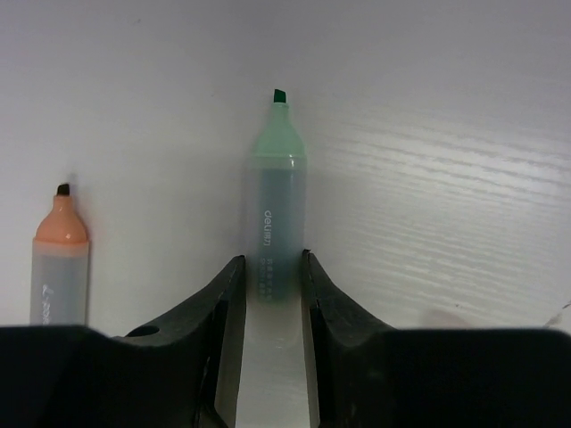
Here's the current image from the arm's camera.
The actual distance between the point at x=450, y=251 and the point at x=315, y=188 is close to 61 millimetres.
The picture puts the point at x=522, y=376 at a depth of 31 millimetres.
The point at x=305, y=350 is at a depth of 137 millimetres.
